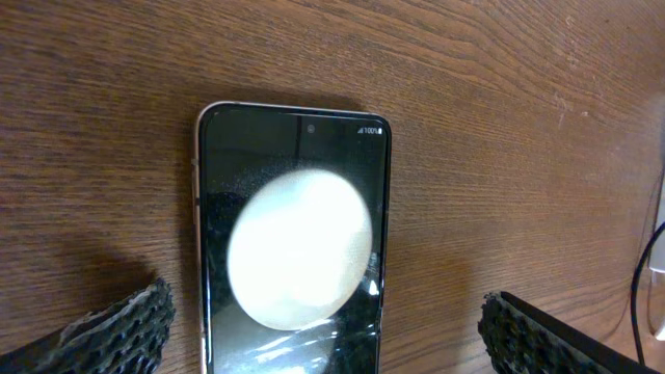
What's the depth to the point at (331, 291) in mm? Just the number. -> 125
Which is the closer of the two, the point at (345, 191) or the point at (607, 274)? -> point at (345, 191)
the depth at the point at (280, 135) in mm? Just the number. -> 106
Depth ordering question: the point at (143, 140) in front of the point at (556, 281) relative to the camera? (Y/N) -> Y
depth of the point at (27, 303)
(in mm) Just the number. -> 82
